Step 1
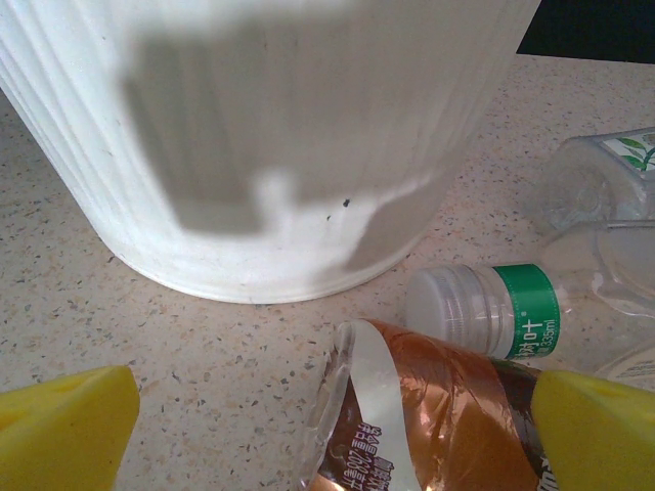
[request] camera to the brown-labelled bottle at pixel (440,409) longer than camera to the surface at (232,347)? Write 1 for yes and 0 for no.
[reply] 0
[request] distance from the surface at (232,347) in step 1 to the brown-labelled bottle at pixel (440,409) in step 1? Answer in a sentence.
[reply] The distance from the surface at (232,347) in step 1 to the brown-labelled bottle at pixel (440,409) in step 1 is 10.2 centimetres.
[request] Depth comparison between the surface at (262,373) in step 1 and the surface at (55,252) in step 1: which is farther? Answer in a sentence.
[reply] Between the surface at (262,373) in step 1 and the surface at (55,252) in step 1, the more distant from the lens is the surface at (55,252) in step 1.
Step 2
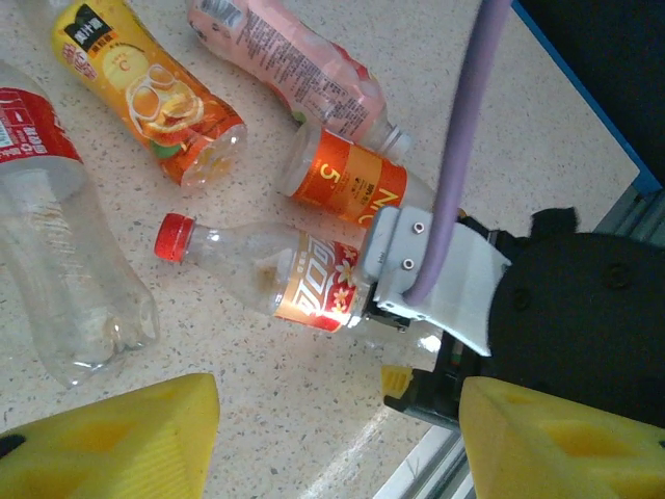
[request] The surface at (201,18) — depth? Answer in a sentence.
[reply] Measured from the camera, the surface at (201,18) is 31.0 centimetres away.
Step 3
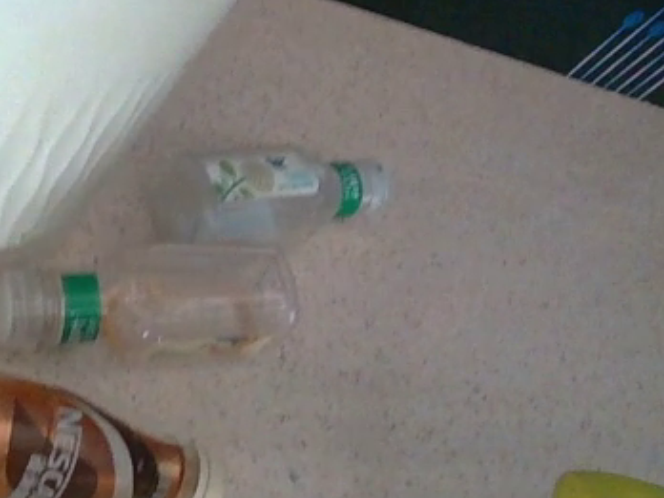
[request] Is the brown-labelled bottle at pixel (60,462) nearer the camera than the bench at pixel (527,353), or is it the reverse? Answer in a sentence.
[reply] Between the brown-labelled bottle at pixel (60,462) and the bench at pixel (527,353), the lens is nearest to the brown-labelled bottle.
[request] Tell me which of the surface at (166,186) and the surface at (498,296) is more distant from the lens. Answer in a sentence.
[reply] Out of the surface at (166,186) and the surface at (498,296), the one further from the camera is the surface at (498,296).
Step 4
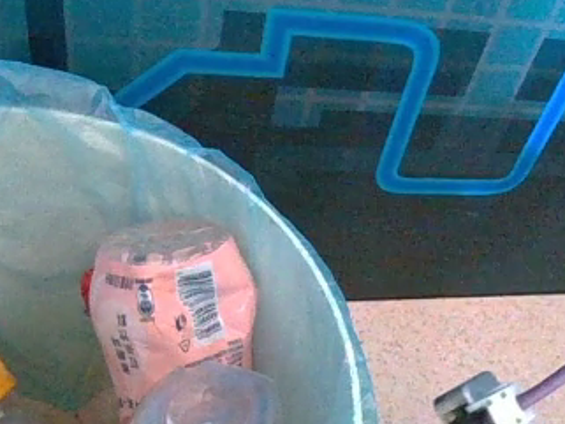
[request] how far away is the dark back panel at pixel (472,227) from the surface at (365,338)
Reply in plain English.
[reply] Straight-line distance, the surface at (365,338) to the dark back panel at pixel (472,227): 13.9 centimetres.
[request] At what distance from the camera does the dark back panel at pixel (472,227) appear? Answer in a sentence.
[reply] Relative to the camera, the dark back panel at pixel (472,227) sits at a depth of 58.9 centimetres.
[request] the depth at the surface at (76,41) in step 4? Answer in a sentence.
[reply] The camera sees the surface at (76,41) in step 4 at a depth of 40.7 centimetres.
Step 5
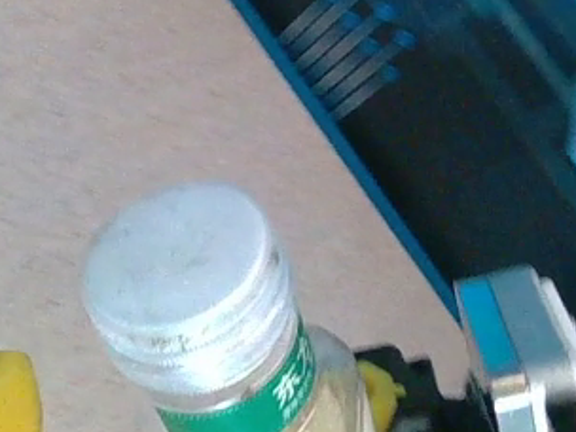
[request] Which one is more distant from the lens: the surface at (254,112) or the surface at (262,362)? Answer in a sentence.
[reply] From the camera's viewpoint, the farther of the surface at (254,112) and the surface at (262,362) is the surface at (254,112).
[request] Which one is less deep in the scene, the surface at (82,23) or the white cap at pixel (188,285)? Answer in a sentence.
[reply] Of the surface at (82,23) and the white cap at pixel (188,285), the one in front from the camera's view is the white cap at pixel (188,285).
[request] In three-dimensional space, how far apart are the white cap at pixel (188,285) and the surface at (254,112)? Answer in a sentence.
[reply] The distance from the white cap at pixel (188,285) to the surface at (254,112) is 64.1 centimetres.
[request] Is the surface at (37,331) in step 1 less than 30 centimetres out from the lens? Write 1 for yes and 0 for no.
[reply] 1
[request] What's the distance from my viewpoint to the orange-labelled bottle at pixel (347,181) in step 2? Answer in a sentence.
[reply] The orange-labelled bottle at pixel (347,181) in step 2 appears at a camera distance of 29.1 centimetres.
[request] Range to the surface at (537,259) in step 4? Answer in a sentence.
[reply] The estimated depth of the surface at (537,259) in step 4 from the camera is 64.0 centimetres.
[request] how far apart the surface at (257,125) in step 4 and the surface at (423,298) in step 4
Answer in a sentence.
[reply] The real-world distance between the surface at (257,125) in step 4 and the surface at (423,298) in step 4 is approximately 28.0 centimetres.
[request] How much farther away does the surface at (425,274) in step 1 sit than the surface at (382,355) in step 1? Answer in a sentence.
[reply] The extra depth of the surface at (425,274) in step 1 over the surface at (382,355) in step 1 is 4.7 centimetres.
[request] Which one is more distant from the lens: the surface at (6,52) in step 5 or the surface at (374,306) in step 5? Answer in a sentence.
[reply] Ranking the surface at (6,52) in step 5 and the surface at (374,306) in step 5 by depth, the farther comes out as the surface at (374,306) in step 5.
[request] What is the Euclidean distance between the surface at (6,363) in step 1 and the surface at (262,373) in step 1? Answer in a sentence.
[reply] As the crow flies, the surface at (6,363) in step 1 to the surface at (262,373) in step 1 is 10.5 centimetres.
